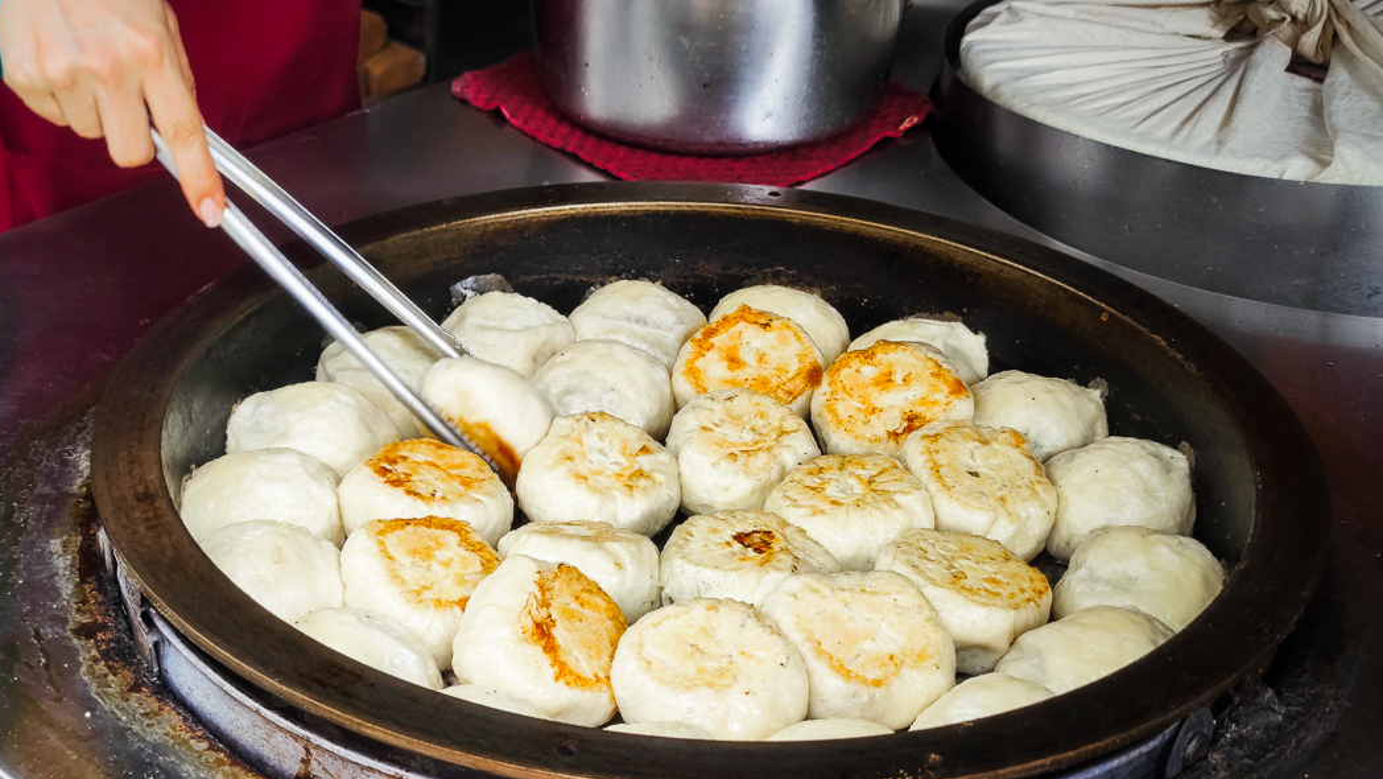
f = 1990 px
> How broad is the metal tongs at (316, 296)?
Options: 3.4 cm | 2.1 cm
3.4 cm
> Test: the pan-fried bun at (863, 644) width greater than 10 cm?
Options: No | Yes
No
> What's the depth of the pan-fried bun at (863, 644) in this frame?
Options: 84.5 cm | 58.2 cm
84.5 cm
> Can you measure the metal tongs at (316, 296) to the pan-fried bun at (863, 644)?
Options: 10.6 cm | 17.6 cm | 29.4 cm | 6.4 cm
29.4 cm
